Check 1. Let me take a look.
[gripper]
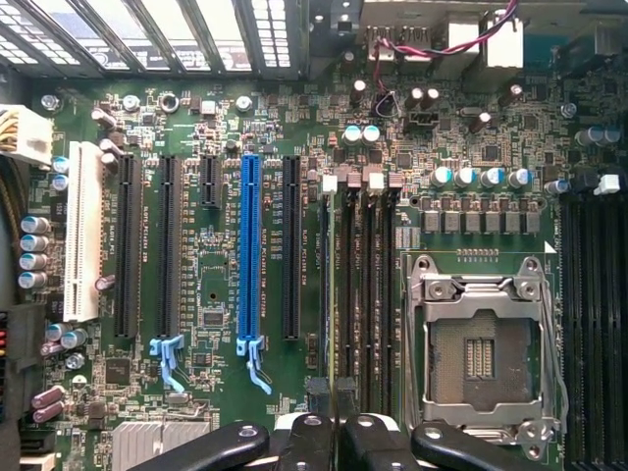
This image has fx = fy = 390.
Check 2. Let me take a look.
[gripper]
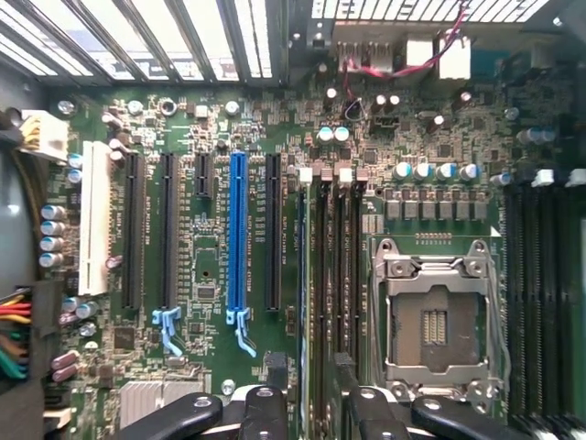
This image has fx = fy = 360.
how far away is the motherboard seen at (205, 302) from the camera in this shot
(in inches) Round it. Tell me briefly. Somewhere near 8 inches.
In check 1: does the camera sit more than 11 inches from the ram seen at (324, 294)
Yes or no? No
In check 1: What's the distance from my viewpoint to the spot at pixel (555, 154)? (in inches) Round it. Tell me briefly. 8 inches or so.
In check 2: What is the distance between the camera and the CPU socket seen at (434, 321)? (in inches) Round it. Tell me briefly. Maybe 8 inches.
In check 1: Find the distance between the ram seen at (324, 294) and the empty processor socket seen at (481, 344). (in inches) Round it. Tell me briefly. About 3 inches, straight-line.
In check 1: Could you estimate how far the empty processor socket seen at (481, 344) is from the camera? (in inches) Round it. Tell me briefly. Close to 8 inches.
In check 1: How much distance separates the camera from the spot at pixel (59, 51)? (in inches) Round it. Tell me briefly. Estimated at 7 inches.
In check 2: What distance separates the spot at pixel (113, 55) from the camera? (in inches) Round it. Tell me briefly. About 7 inches from the camera.
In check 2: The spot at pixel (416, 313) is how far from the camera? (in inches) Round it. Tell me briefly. It's about 8 inches away.
